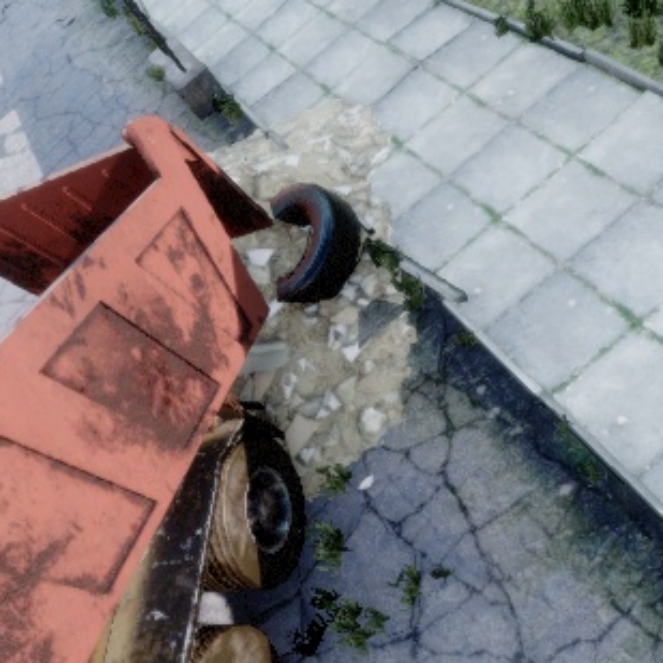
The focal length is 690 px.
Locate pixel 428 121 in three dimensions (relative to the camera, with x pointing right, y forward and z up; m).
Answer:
(1.21, 8.62, 2.56)

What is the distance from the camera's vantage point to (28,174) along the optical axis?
13.4 meters

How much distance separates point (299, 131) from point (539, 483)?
622cm

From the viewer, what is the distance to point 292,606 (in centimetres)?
586

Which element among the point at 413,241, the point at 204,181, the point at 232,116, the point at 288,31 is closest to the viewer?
the point at 204,181

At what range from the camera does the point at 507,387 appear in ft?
19.9

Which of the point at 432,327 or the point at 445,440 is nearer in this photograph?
the point at 445,440

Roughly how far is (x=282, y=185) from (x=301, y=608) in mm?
4787

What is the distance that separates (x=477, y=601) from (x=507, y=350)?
89.4 inches

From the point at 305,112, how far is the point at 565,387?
19.4ft

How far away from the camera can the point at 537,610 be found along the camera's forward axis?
487 cm

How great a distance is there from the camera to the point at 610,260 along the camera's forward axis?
247 inches

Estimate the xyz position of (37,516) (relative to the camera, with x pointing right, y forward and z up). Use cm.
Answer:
(-150, 355, -96)

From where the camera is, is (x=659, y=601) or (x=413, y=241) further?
(x=413, y=241)

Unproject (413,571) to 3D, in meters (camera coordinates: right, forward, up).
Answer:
(0.66, 5.32, -1.92)

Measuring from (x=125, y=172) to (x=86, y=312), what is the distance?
6.92ft

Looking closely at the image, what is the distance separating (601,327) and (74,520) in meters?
4.49

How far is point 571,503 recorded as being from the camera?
17.1ft

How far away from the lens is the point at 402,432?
6322 mm

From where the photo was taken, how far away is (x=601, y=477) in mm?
5170

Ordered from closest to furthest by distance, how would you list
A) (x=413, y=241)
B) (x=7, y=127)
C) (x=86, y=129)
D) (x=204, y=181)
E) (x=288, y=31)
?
(x=204, y=181), (x=413, y=241), (x=288, y=31), (x=86, y=129), (x=7, y=127)

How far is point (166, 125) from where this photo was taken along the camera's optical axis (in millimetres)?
5409

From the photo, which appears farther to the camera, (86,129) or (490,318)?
(86,129)
